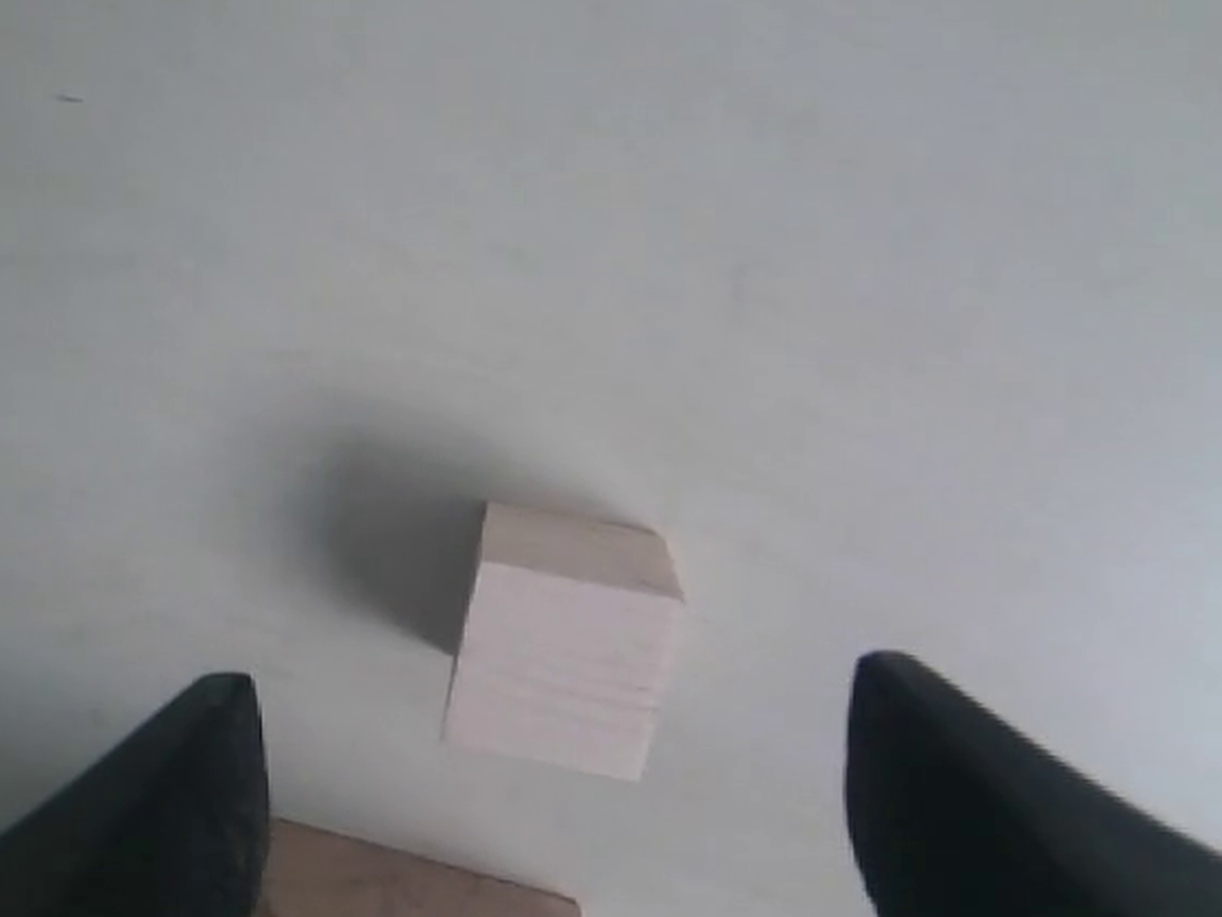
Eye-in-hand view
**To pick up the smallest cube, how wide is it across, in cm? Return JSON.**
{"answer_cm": 4.0}

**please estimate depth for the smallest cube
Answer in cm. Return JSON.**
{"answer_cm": 20.8}

